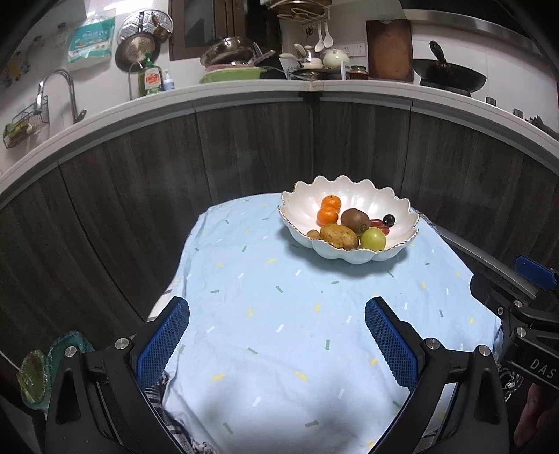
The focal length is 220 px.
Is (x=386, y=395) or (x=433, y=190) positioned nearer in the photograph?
(x=386, y=395)

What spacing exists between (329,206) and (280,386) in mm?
375

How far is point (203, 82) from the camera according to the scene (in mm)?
773

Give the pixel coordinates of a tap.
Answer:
[73,100]

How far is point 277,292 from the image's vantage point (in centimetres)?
32.1

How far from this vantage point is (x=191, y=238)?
437mm

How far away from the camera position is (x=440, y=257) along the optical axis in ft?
1.104

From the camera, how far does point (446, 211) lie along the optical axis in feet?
1.524

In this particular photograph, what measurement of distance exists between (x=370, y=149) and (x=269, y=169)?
346 mm

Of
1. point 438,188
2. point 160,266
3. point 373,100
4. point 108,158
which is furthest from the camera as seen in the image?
point 160,266

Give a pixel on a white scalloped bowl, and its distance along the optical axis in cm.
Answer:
[395, 210], 42.3 cm

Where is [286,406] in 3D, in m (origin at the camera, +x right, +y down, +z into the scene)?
(0.011, 0.183, 0.178)

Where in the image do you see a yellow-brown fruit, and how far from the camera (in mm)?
(339, 236), 366 mm

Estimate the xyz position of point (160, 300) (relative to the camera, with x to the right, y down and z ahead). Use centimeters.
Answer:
(-19.4, 10.5, 31.0)

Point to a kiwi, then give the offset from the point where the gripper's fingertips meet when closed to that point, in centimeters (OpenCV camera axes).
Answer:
(355, 218), offset (14.7, -6.9, 25.4)

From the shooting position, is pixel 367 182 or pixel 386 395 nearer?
pixel 386 395

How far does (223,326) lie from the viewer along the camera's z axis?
0.271 meters

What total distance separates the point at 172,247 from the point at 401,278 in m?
0.611

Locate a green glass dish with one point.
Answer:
[38, 374]

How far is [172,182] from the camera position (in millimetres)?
525

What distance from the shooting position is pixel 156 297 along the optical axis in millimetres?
636

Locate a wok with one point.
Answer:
(451,75)

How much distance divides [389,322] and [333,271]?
272 millimetres
